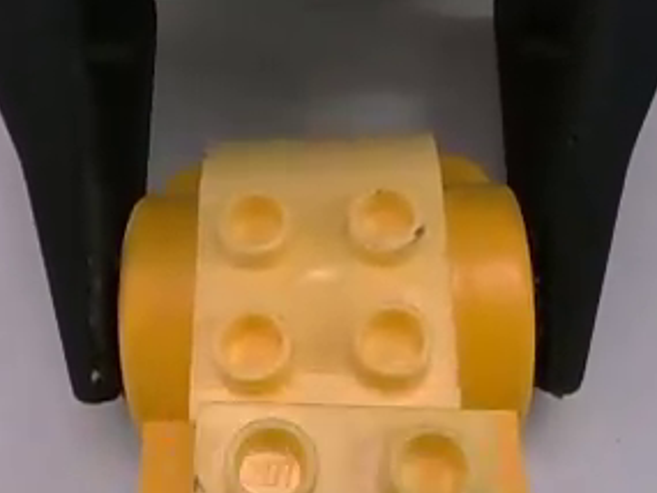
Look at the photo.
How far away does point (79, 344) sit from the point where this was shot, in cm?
12.4 cm
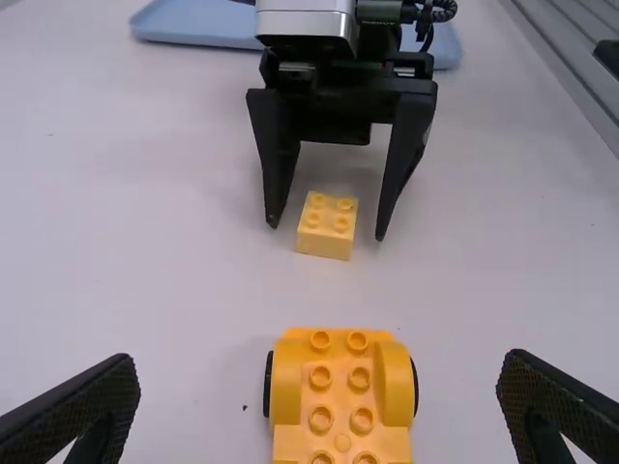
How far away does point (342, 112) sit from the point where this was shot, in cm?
22.8 cm
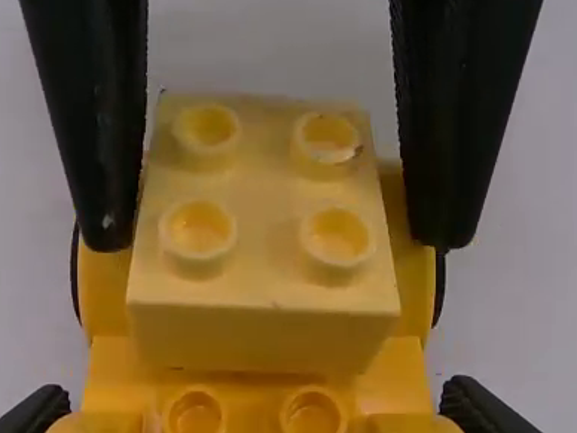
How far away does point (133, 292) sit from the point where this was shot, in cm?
7.0 cm
